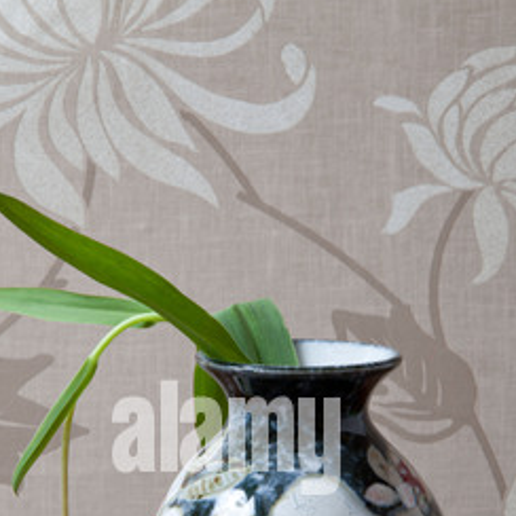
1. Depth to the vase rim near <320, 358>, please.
Around 98.0 cm.
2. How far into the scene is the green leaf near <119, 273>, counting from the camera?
Around 92.4 cm.
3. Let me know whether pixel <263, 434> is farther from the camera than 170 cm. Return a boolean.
False
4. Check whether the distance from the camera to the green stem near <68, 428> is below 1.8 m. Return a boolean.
True
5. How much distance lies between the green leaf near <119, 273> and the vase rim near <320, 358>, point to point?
Around 11.3 cm.
